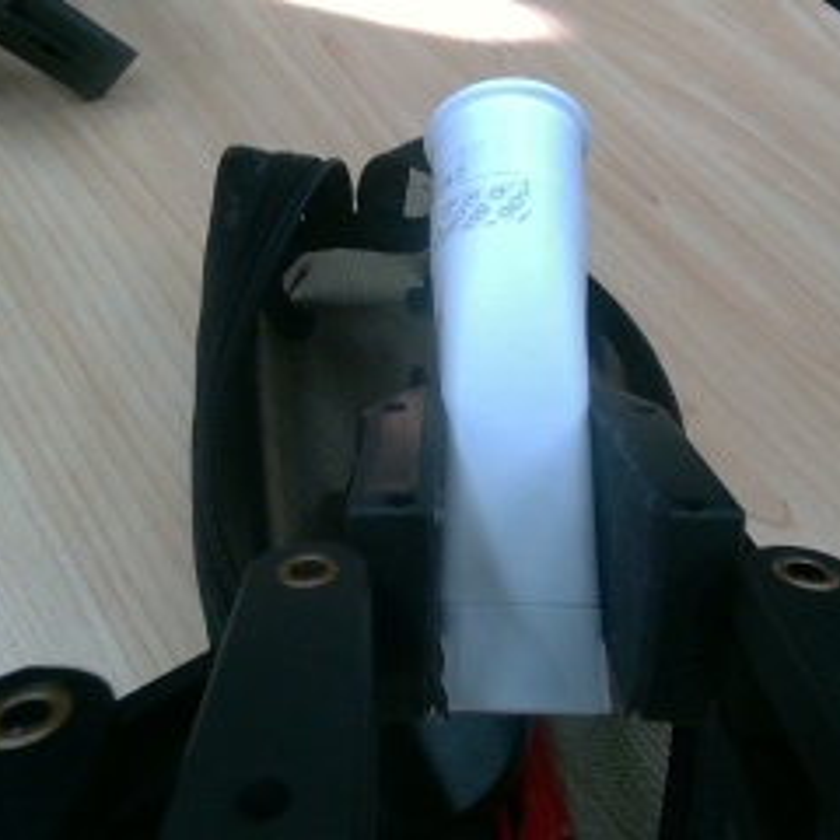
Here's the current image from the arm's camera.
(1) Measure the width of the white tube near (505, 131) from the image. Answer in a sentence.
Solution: In reality, the white tube near (505, 131) is 1.9 cm wide.
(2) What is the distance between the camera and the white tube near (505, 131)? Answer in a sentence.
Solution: The distance between the camera and the white tube near (505, 131) comes out to 12.6 cm.
